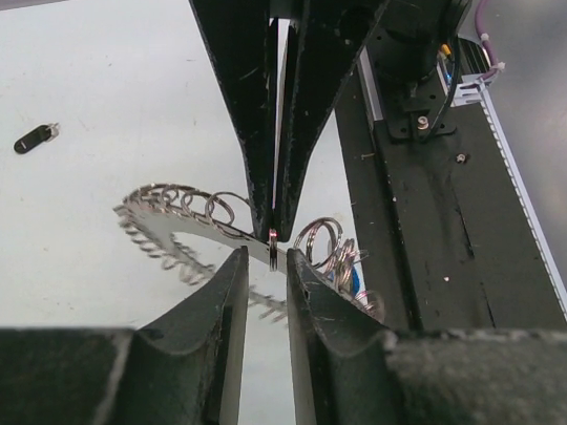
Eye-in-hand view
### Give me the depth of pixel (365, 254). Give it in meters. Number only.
0.397

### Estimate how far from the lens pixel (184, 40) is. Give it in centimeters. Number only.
54.4

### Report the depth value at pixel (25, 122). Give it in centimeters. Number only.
50.5

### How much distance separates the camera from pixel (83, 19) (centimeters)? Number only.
58.2

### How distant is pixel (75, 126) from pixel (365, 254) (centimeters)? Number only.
37.9

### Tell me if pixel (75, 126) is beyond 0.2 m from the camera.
yes

